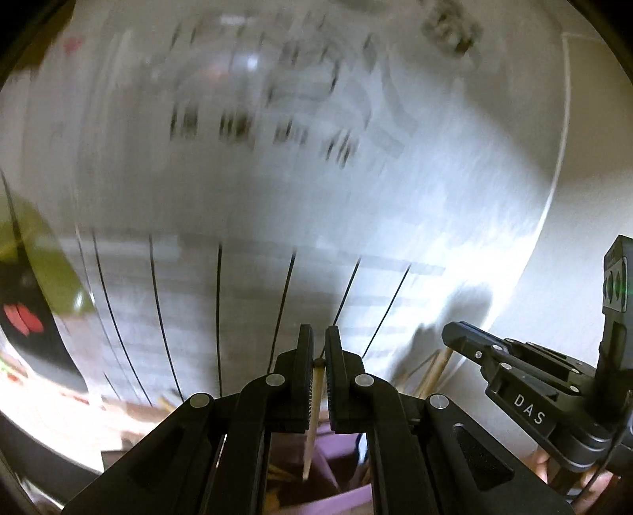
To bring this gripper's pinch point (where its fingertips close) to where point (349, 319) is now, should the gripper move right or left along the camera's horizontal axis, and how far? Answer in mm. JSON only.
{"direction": "right", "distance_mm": 23}

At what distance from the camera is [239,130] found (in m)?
0.092

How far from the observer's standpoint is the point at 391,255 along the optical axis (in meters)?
0.150

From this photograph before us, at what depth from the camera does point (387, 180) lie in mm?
122

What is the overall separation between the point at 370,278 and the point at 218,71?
14.5cm

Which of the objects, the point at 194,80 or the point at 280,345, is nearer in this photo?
the point at 194,80

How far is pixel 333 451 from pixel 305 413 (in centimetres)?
24.7

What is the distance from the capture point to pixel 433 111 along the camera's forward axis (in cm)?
10.5

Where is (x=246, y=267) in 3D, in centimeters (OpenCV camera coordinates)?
(-3.9, 0.0, 12.9)

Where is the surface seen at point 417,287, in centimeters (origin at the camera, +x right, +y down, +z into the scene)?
(7.6, 1.5, 17.3)

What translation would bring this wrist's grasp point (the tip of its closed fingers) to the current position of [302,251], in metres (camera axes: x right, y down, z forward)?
(-0.008, -0.043, 0.002)

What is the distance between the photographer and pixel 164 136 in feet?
0.270

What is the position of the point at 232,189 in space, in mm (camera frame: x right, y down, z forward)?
(-40, -37, 106)

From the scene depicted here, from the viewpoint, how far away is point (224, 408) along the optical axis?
66 mm

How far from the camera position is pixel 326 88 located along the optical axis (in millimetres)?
90

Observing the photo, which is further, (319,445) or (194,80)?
(319,445)

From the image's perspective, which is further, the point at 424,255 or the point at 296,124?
the point at 424,255

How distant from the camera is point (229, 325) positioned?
0.484 ft

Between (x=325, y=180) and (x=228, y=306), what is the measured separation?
9.1 cm

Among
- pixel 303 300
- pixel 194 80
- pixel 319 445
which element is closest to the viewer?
pixel 194 80

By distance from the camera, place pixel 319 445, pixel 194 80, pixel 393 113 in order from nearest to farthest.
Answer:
pixel 194 80
pixel 393 113
pixel 319 445

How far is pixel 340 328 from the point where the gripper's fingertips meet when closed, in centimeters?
4.8

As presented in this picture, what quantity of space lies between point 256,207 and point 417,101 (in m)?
0.103

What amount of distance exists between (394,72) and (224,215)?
0.376 feet

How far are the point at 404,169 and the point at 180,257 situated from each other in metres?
0.130

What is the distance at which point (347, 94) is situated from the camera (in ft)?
0.306

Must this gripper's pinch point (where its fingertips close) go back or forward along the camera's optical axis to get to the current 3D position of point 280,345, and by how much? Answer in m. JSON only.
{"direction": "forward", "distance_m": 0.038}
